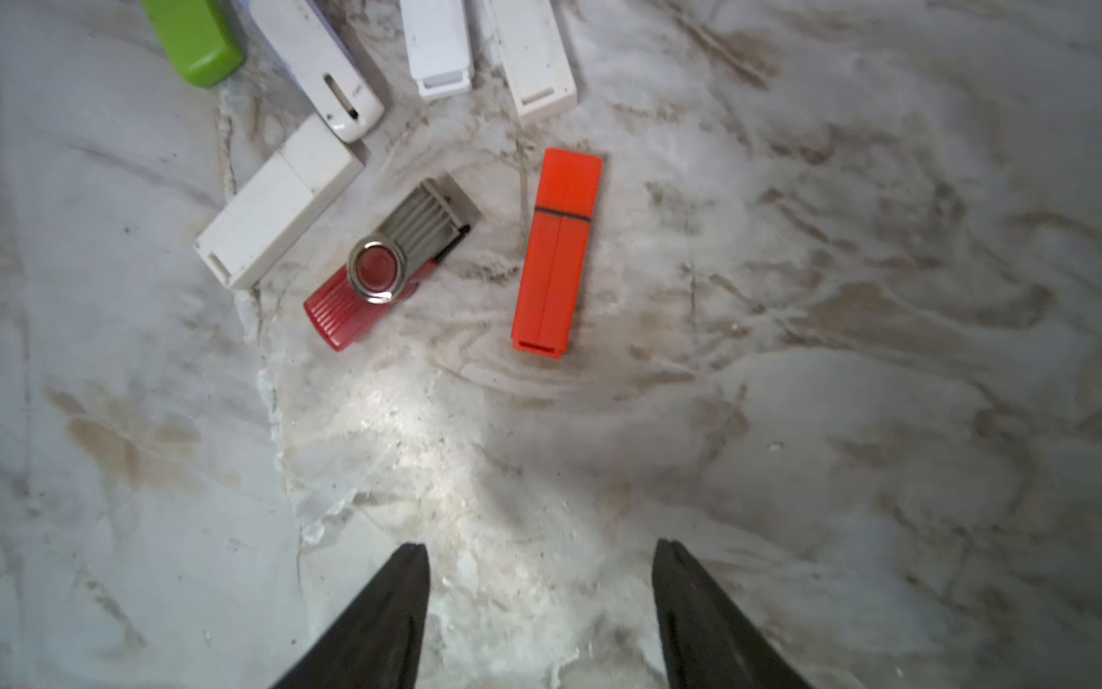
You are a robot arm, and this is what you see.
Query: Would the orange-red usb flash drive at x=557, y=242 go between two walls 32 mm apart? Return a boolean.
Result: true
